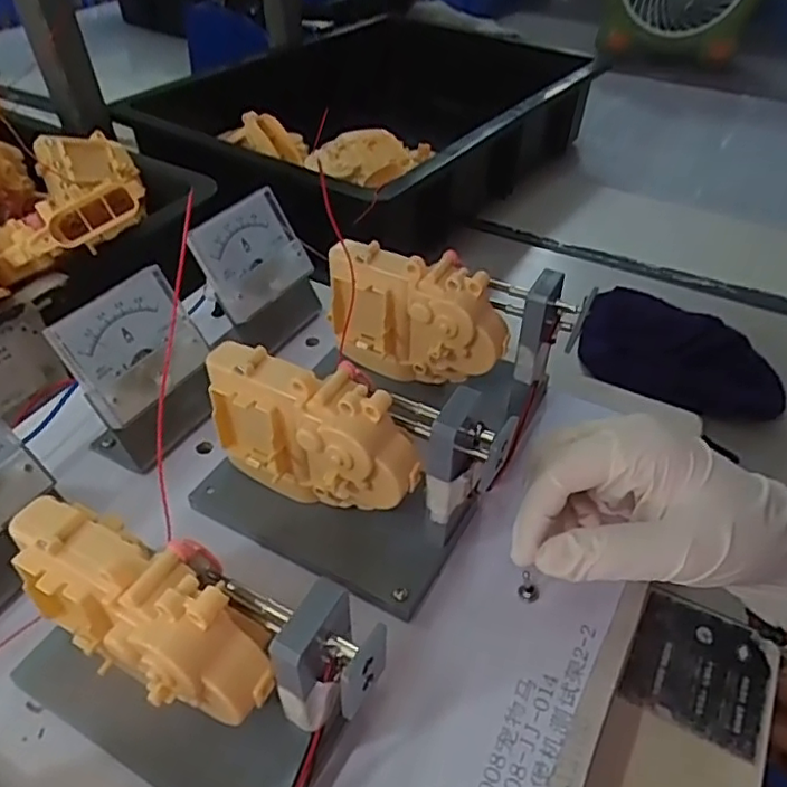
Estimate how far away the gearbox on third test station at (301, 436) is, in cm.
30.1
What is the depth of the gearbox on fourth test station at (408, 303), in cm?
35.4
